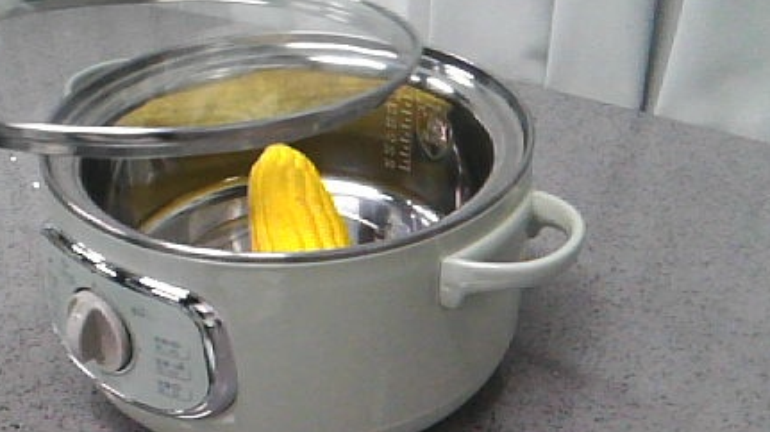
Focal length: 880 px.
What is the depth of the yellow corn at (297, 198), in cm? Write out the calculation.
Real span ≈ 4.5 cm
Endpoints: (249, 198), (331, 198)
Span in the image = 331 - 249 = 82 px
Depth = focal length · real span / span in the image = 880 · 4.5 / 82 = 48.3 cm
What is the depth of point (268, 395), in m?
0.379
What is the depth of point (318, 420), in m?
0.391
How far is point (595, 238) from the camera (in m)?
0.585
